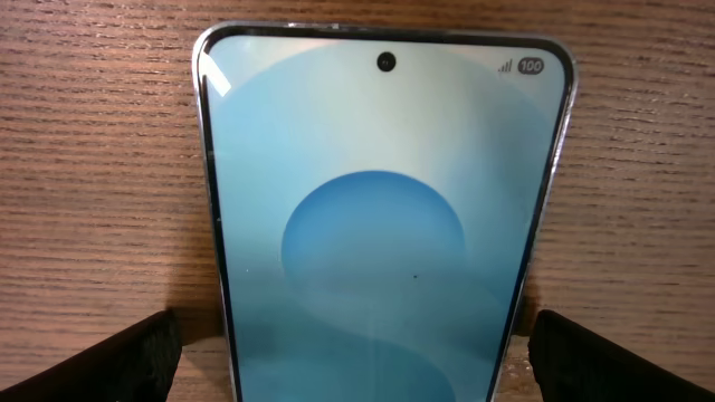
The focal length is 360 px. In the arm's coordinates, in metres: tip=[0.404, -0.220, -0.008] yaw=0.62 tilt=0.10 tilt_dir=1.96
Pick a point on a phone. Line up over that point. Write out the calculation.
Phone: pixel (383, 132)
Where the gripper would land: (354, 329)
Gap right in the image: about 0.005 m
Gap up in the image: about 0.052 m
Image right, in the arm's axes = (cos(yaw), sin(yaw)) = (cos(0.62), sin(0.62)) = (0.814, 0.581)
Image up, in the arm's axes = (-sin(yaw), cos(yaw)) = (-0.581, 0.814)
Move = gap right * image right + gap up * image up = 0.005 * (0.814, 0.581) + 0.052 * (-0.581, 0.814) = (-0.026, 0.045) m
New position = tip + move = (0.404, -0.220) + (-0.026, 0.045) = (0.378, -0.175) m
Distance to move = sqrt((-0.026)^2 + 0.045^2) = 0.052 m
Lined up to begin with (within 0.02 m)? 0.052 >= 0.02, so no
